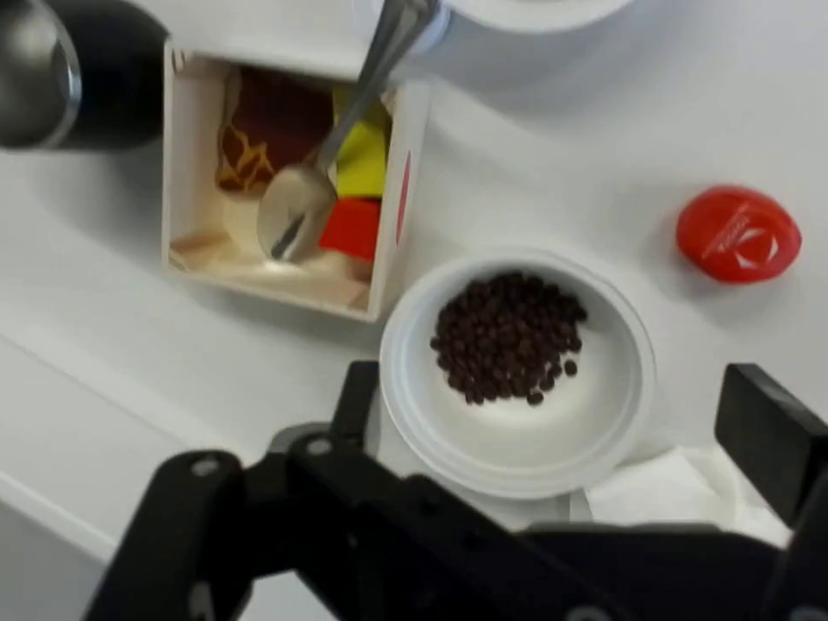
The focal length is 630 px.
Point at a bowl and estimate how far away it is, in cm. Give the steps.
Location: (513, 449)
Edges: (504, 249), (530, 498)
Size in the image = sqrt((530 - 504)**2 + (498 - 249)**2) = 250 px
Physical size ~ 15.1 cm
Distance from the camera = focal length * physical size / size in the image = 630 * 15.1 / 250 = 38.1 cm
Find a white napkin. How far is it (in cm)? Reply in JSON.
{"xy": [682, 486], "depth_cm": 39.5}
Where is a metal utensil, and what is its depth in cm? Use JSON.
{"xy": [298, 199], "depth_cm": 36.0}
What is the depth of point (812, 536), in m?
0.085
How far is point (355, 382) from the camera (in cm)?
14.3
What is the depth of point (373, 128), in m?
0.347
